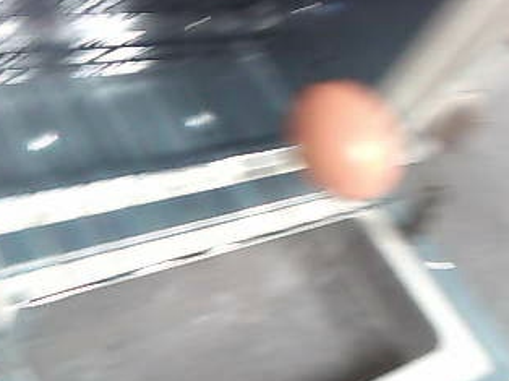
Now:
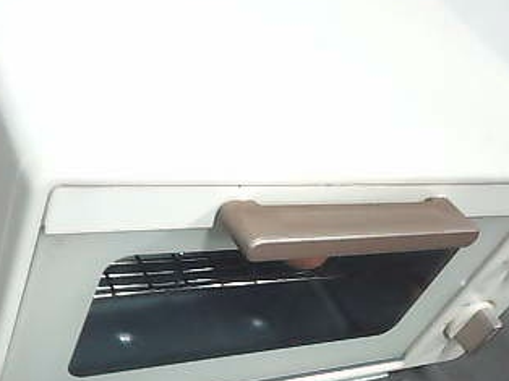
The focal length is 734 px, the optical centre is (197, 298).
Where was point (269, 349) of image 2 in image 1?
[232, 153]
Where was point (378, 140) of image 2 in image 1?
out of view
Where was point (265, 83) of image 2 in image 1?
out of view
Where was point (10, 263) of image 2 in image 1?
out of view
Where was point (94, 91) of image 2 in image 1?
out of view
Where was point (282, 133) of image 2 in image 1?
out of view
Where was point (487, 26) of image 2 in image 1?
out of view
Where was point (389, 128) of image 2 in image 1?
out of view
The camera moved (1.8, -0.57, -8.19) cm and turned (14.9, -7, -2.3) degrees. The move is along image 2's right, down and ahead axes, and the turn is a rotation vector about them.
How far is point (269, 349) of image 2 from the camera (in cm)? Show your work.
Match in image 1: (232, 153)
Lens distortion: small
Without the rotation = (232, 153) rotated by (-14.9, 7, 2.3) degrees = (324, 349)
Disparity in x = 324 - 269 = 55 px
Pixels from centre = 324 - 197 = 127 px
Depth = (focal length * move right - pixels from centre * move ahead) / disparity = (734 * 1.8 - 127 * (-8.19)) / 55 = (1321.2 - (-1040.13)) / 55 = 2361.33 / 55 = 42.9 cm
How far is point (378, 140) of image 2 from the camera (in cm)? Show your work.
Match in image 1: out of view, so can't triangulate
Depth ~ 35.5 cm
